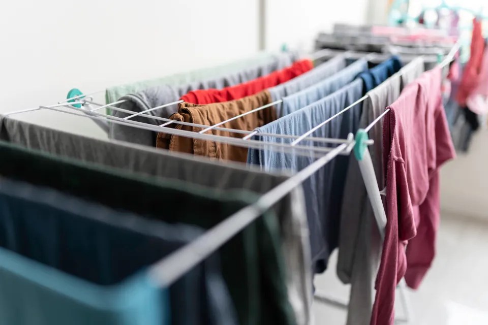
Q: Give me the direct distance from the navy blue garment at (379, 73) to the teal plastic end cap at (360, 144). Reply in plain English.
A: 0.57 metres or so.
Q: Compute the depth of the teal plastic end cap at (360, 144) in camera coordinates. Reply in plain English.
A: That's 1.40 metres.
Q: Tell me the distance from the viewpoint to the navy blue garment at (379, 73). Reply in plain English.
A: Somewhere near 1.92 metres.
Q: How far into the scene is the red shirt at (248, 86), counting from the camera? Reply in plain English.
A: The depth is 1.78 metres.
Q: Estimate the camera's range to point (318, 245). Reply in plain English.
A: 1.76 metres.
